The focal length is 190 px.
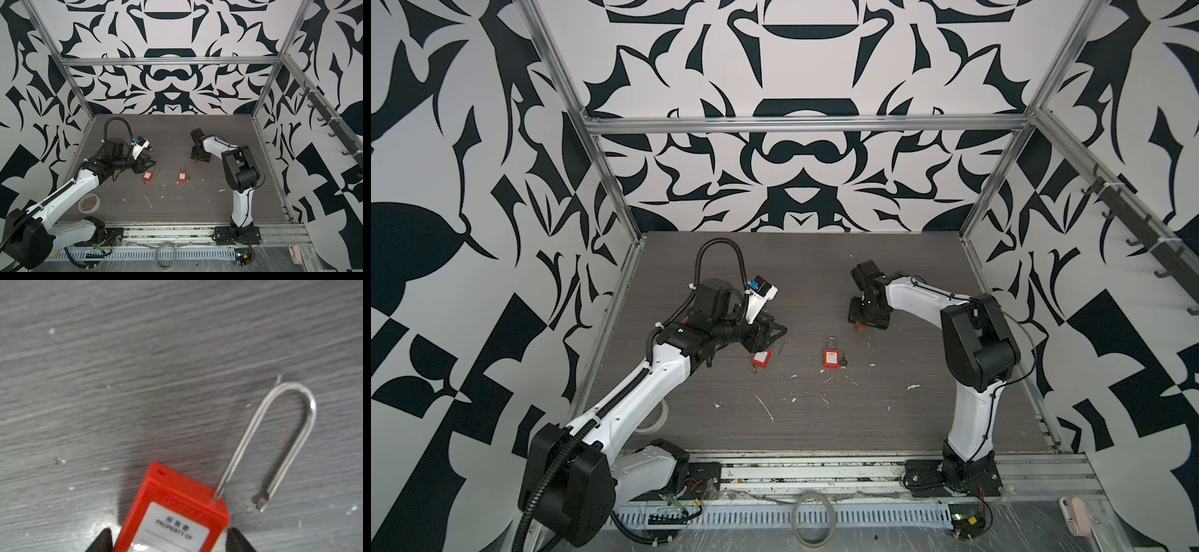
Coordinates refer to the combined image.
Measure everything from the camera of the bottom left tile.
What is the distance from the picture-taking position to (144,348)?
0.09m

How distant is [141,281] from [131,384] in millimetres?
40

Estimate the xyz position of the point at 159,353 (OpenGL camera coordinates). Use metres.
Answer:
(-0.011, 0.026, -0.087)

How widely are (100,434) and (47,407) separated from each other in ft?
0.09

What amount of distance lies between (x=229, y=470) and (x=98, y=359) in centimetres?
7.9

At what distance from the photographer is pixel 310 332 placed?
8.7cm

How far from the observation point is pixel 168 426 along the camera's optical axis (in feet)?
0.30

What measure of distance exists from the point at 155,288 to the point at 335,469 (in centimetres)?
11.5

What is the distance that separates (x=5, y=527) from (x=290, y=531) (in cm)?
15.8

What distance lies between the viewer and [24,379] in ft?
0.29

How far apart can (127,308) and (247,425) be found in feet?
0.24

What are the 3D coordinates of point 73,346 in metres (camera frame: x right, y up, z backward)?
(-0.049, 0.029, -0.087)

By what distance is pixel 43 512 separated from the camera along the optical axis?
98mm

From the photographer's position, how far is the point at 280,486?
97 millimetres

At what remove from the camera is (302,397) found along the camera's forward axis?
0.298 feet

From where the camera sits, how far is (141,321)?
8.5 cm

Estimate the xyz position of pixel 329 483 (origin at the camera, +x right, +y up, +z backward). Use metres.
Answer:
(0.073, -0.032, -0.097)

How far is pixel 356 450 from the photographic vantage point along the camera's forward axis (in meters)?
0.10
